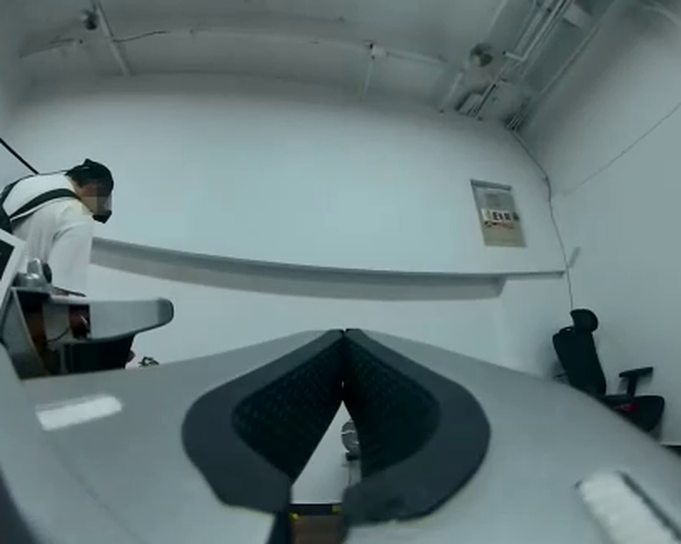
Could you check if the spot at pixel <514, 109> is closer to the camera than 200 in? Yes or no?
Yes.

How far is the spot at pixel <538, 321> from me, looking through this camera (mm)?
Approximately 1598 mm.

